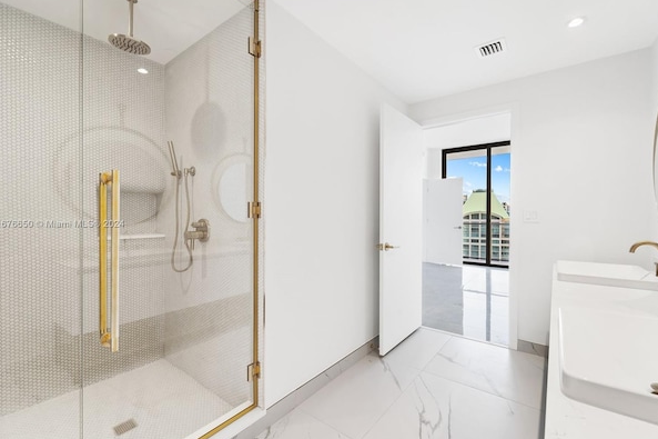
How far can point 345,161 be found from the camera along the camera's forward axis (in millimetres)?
2331

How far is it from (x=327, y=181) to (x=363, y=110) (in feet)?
2.63

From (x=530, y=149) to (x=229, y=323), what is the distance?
2684 mm

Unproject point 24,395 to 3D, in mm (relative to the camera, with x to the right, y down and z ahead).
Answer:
(-1104, 639, 1121)

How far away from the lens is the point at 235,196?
1.71m

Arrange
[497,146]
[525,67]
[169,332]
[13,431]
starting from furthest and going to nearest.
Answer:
[497,146] → [525,67] → [169,332] → [13,431]

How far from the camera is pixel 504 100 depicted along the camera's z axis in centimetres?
264

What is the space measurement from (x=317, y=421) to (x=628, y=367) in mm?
1533

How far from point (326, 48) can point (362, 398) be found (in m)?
2.40

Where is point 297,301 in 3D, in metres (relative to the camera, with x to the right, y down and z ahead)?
(-0.20, 0.53, 1.93)

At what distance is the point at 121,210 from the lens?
4.30ft

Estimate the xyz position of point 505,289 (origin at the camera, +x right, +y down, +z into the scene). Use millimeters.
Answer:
(2758, 1091, 4606)

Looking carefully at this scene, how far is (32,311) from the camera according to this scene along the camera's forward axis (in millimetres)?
1160

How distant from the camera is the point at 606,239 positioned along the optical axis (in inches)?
87.5

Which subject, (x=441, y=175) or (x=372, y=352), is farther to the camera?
(x=441, y=175)

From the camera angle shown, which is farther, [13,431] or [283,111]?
[283,111]

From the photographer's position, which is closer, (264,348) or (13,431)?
(13,431)

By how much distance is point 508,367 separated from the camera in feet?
7.53

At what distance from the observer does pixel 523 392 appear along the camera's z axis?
6.46 ft

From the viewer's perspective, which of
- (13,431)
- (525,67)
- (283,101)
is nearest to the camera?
(13,431)

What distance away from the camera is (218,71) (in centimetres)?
165

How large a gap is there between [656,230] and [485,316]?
188 centimetres

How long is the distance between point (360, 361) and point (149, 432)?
1.52 metres
